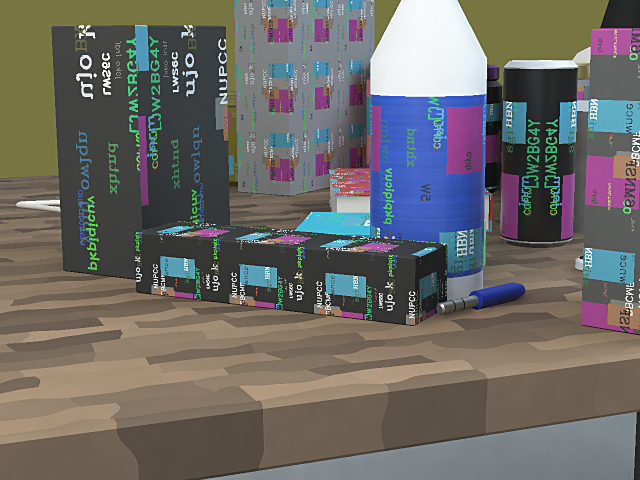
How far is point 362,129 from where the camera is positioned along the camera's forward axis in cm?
119.7

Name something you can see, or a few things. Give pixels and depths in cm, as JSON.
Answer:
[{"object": "can", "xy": [538, 152], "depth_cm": 79.9}, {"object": "plug", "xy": [484, 298], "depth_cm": 62.8}]

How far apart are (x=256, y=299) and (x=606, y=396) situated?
206 mm

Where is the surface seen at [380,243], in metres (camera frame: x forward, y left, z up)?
(0.631, -0.034, -0.002)

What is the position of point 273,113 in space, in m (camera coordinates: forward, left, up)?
(1.084, 0.045, 0.122)

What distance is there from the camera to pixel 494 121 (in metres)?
1.078

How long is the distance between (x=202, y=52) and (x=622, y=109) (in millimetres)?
302

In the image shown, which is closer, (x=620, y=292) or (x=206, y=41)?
(x=620, y=292)

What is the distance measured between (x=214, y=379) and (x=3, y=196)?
66.2 cm

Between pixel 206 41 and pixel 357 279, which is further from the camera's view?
pixel 206 41

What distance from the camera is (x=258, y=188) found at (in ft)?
3.633

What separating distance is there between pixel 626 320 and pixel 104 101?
345 millimetres

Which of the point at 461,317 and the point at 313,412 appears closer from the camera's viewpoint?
the point at 313,412

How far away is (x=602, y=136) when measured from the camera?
572 millimetres

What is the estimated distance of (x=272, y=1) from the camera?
1.065 m

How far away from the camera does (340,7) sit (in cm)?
113.7

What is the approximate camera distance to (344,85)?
3.798ft

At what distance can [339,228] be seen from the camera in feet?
2.432
